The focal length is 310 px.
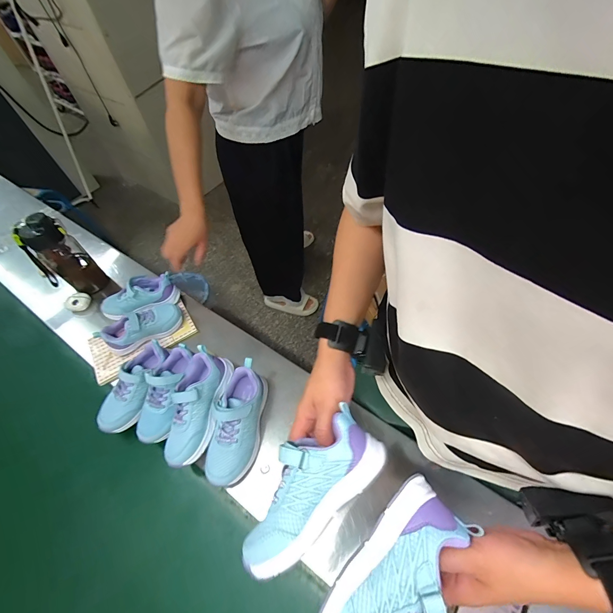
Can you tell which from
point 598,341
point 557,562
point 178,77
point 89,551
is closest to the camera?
point 598,341

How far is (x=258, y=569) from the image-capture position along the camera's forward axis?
28.1cm

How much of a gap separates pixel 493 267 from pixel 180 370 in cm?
56.1

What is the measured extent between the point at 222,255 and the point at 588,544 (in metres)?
1.804

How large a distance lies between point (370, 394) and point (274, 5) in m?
0.794

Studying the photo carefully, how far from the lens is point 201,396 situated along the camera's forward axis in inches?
20.34

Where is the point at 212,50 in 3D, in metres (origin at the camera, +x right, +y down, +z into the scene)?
(-0.183, -0.499, 0.601)

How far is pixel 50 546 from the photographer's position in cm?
50.4

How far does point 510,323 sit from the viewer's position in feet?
0.678

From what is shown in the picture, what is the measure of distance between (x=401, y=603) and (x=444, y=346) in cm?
20.6

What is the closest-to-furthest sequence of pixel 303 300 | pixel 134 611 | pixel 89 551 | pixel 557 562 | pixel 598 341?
1. pixel 598 341
2. pixel 557 562
3. pixel 134 611
4. pixel 89 551
5. pixel 303 300

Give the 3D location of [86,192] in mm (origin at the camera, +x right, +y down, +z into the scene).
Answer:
(-1568, -815, 2194)

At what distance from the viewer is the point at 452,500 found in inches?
19.34

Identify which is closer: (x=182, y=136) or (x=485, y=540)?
(x=485, y=540)

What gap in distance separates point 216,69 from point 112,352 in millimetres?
618

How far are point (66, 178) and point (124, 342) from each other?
2.100 meters

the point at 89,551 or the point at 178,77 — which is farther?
the point at 178,77

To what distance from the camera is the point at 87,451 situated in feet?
2.014

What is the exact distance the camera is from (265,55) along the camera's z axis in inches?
26.74

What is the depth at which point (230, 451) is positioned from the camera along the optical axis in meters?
0.494

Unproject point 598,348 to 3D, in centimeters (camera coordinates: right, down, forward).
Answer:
(16.2, 2.3, 17.0)

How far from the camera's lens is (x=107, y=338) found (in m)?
0.606

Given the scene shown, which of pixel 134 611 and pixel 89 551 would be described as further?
pixel 89 551
